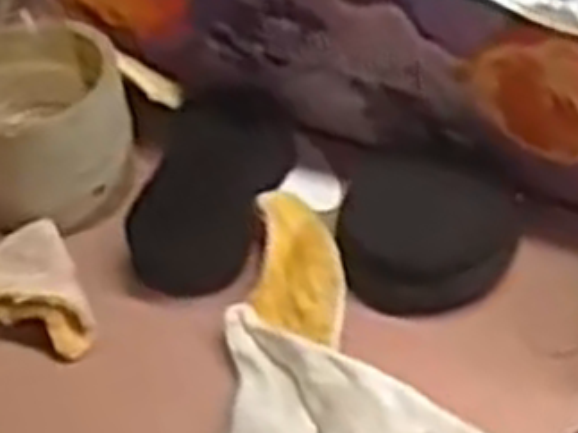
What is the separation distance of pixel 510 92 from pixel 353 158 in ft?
0.35

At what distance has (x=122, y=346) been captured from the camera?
27.55 inches

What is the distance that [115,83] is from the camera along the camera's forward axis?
2.410ft

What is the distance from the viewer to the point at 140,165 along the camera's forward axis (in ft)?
2.55

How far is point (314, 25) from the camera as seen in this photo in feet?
2.39

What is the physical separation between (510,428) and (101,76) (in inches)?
10.93

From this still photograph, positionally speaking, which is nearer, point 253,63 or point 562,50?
point 562,50

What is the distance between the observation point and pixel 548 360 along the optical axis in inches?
26.82

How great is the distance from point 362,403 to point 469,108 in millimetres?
168

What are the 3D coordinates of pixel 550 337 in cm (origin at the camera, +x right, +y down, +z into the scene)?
(13.1, 6.1, 68.8)

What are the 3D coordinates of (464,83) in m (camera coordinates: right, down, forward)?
(0.090, -0.068, 0.702)

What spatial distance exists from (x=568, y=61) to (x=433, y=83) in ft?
0.25

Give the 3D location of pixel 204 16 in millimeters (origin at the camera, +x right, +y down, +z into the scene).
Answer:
(-45, -109, 758)

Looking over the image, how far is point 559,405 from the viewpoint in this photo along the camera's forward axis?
66.7 centimetres

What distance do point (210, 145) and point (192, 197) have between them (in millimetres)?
33

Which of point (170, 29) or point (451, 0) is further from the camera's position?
point (170, 29)

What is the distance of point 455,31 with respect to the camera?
2.225 ft

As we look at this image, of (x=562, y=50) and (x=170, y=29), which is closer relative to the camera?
(x=562, y=50)

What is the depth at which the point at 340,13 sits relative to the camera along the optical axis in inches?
28.02

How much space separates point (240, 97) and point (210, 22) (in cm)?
4.6

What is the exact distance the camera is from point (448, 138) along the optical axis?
2.437ft
